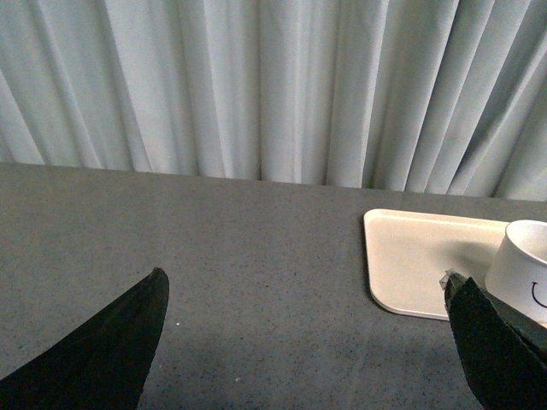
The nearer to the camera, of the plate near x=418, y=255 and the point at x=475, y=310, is the point at x=475, y=310.
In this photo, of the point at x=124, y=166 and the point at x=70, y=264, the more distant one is the point at x=124, y=166.
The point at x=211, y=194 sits sixty-four centimetres from the camera.
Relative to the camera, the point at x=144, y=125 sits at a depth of sixty-three centimetres.
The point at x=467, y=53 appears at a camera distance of forty-nine centimetres.
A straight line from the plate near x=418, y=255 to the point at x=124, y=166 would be fifty-nine centimetres long.
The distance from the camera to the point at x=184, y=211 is fifty-eight centimetres.
